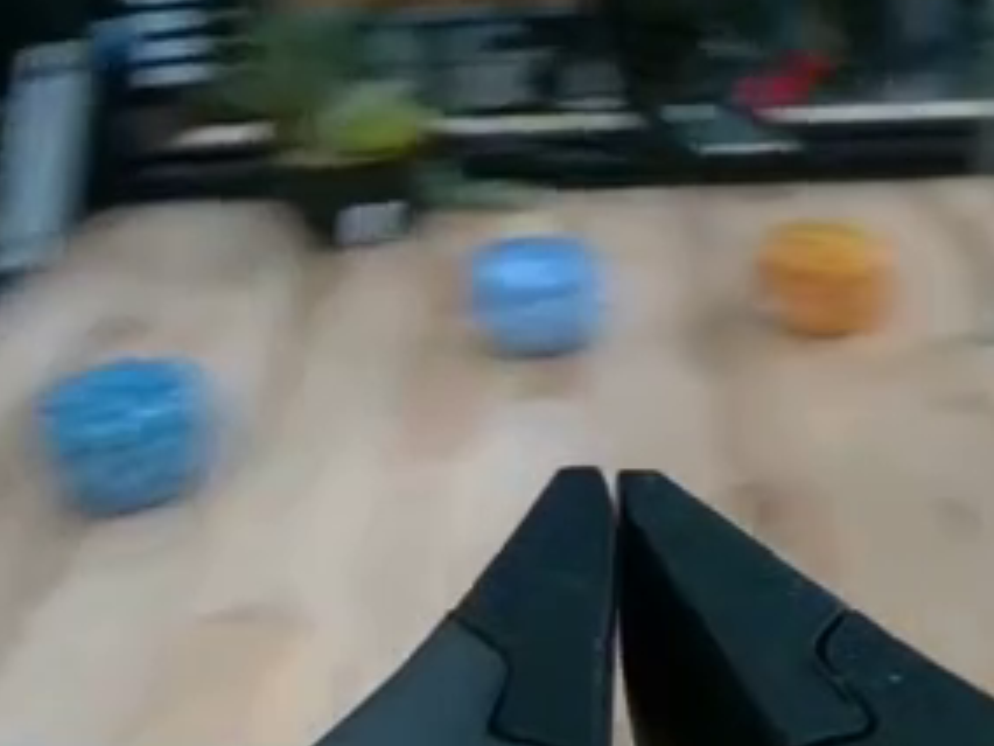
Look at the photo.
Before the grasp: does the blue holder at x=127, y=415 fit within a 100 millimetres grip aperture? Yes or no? yes
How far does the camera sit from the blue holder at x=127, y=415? Looks like 16.1 inches.
